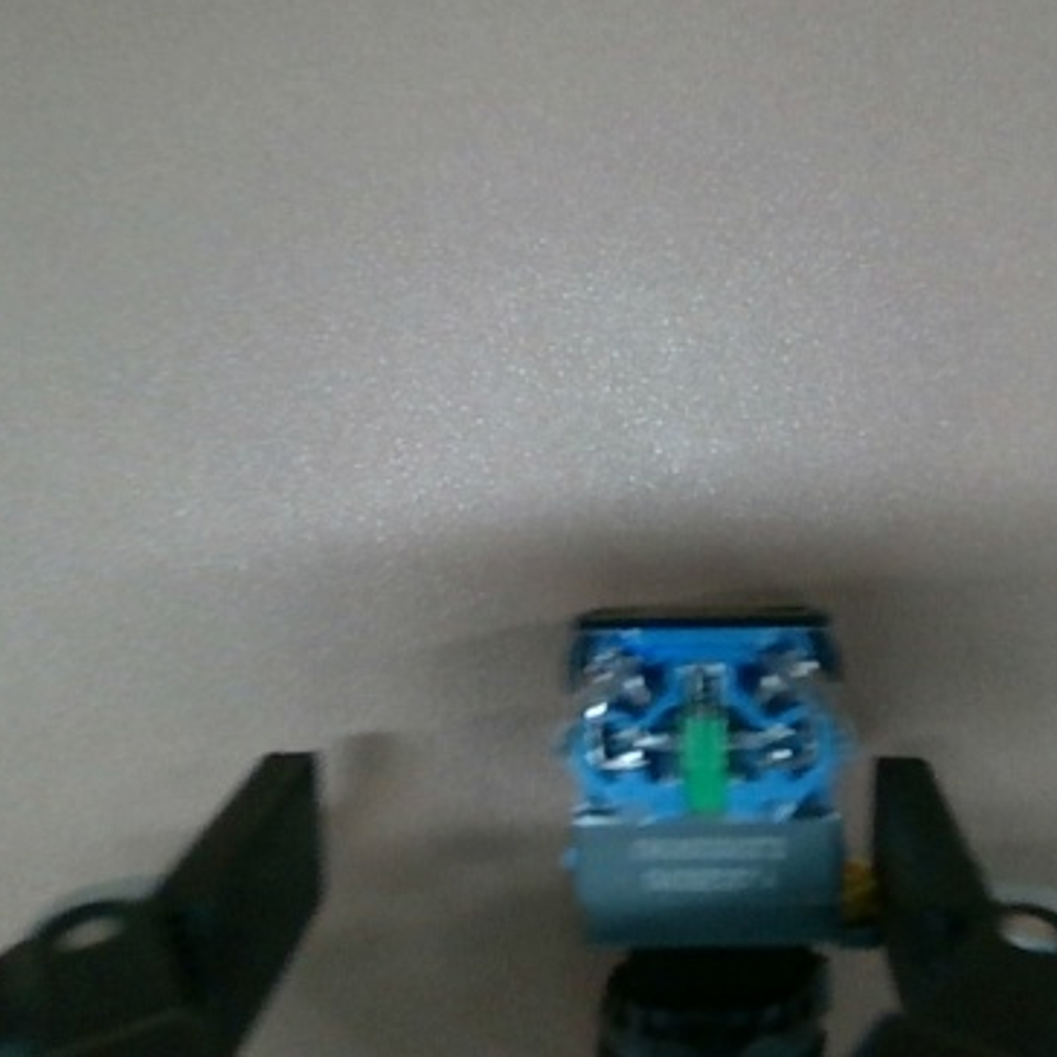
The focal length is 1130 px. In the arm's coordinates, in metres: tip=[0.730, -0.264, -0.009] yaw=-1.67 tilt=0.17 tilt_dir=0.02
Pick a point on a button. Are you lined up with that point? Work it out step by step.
Button: pixel (701, 800)
Where the gripper would land: (594, 798)
Error right in the image: about 0.015 m
Error up in the image: about 0.007 m
Image right, in the arm's axes = (cos(yaw), sin(yaw)) = (cos(-1.67), sin(-1.67)) = (-0.099, -0.995)
Image up, in the arm's axes = (-sin(yaw), cos(yaw)) = (0.995, -0.099)
Move = error right * image right + error up * image up = 0.015 * (-0.099, -0.995) + 0.007 * (0.995, -0.099) = (0.005, -0.016) m
New position = tip + move = (0.730, -0.264) + (0.005, -0.016) = (0.735, -0.280) m
Distance to move = sqrt(0.005^2 + (-0.016)^2) = 0.017 m
Lined up (within 0.02 m)? 0.017 < 0.02, so yes
